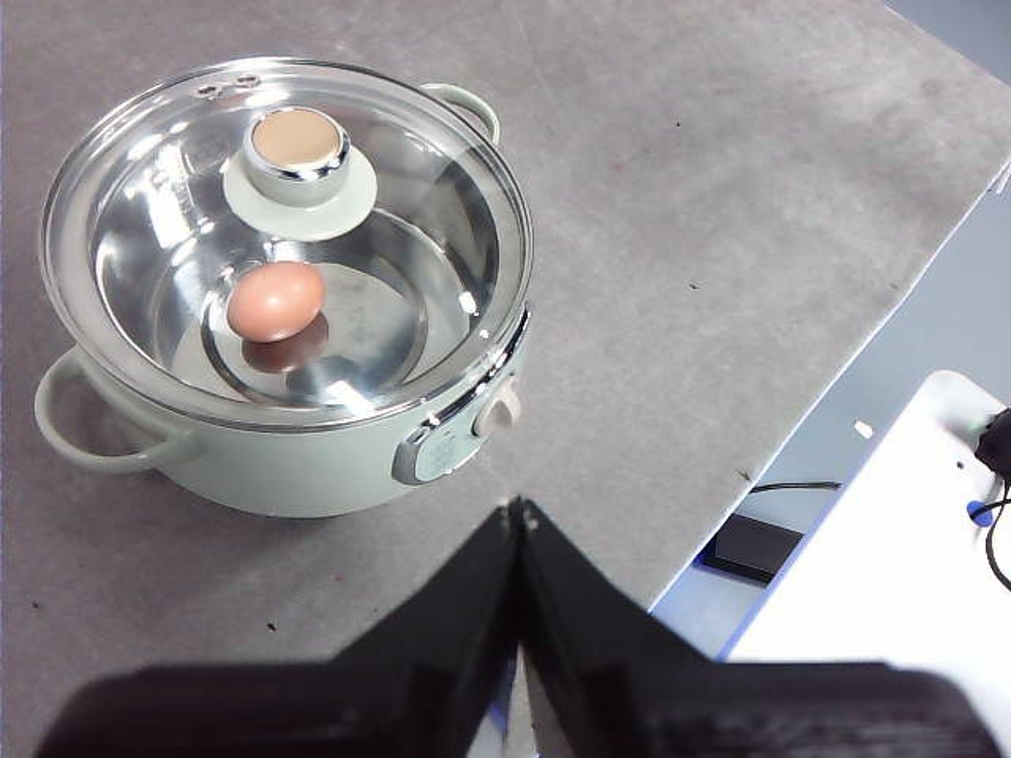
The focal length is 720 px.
The brown-orange egg located at (277,302) lies at a distance from the lid located at (460,207) of about 0.133 m.
Measured from the camera, the farther of the white stand located at (885,586) and the pot located at (302,465) is the white stand.
The width of the lid located at (460,207) is 0.243 m.
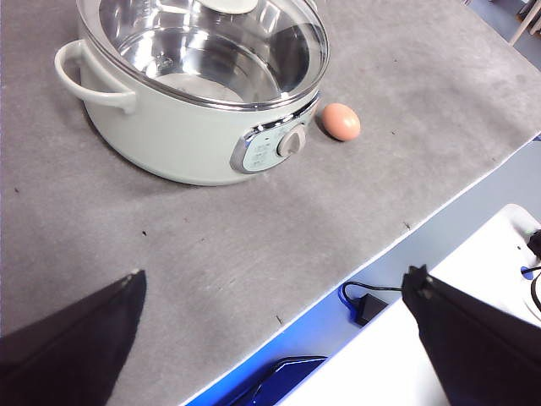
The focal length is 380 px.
The egg located at (341,121) lies at a distance from the lid located at (211,43) of about 0.196 m.
Measured from the camera, the farther of the pot located at (169,126) and the egg located at (341,121) is the egg.
The width of the egg located at (341,121) is 0.063 m.
